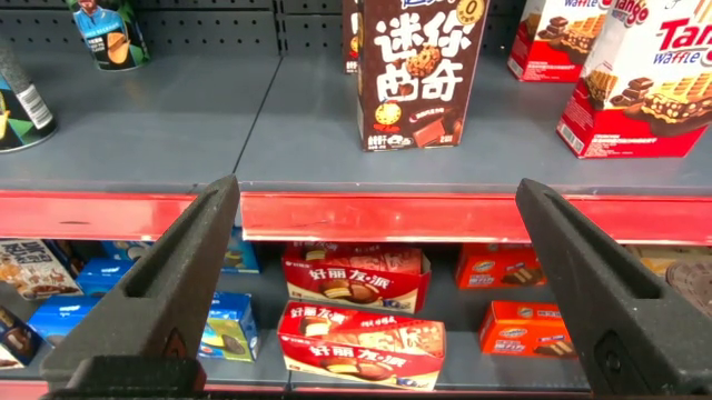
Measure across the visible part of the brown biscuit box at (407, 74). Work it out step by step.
Physical size ≈ 9.1 cm
Edge pixels: (359, 74), (473, 76)
Apparent size = √((473 - 359)² + (76 - 74)²) = 114 px
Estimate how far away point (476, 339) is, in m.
0.602
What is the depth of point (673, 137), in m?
0.299
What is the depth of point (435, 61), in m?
0.273
